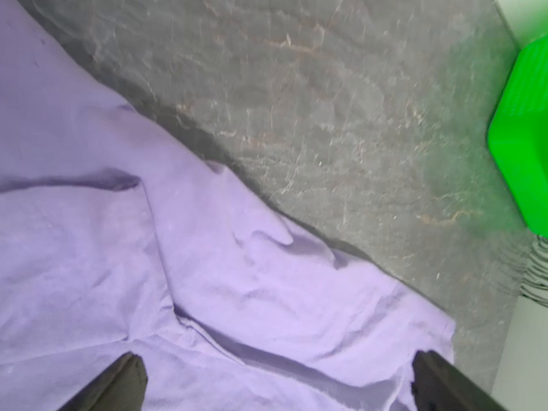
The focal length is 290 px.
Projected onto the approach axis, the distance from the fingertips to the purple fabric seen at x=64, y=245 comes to 6.9 centimetres.
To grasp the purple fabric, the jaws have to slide left.
